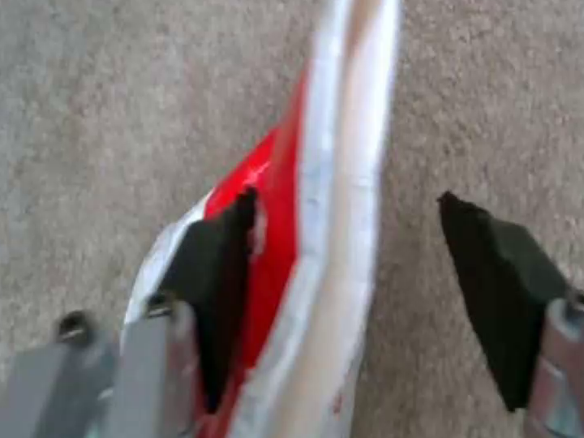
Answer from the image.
At what distance from the camera does pixel <221, 172> appear?

I'd estimate 15.6 centimetres.

How far into the scene is pixel <6, 31>, counting from the camera?

Maybe 18.0 centimetres.

Between pixel <504, 194> and pixel <44, 208>, which is nearer the lens?

It looks like pixel <504, 194> is nearer.

Camera distance of pixel <561, 110>?

Depth: 14.3 centimetres.

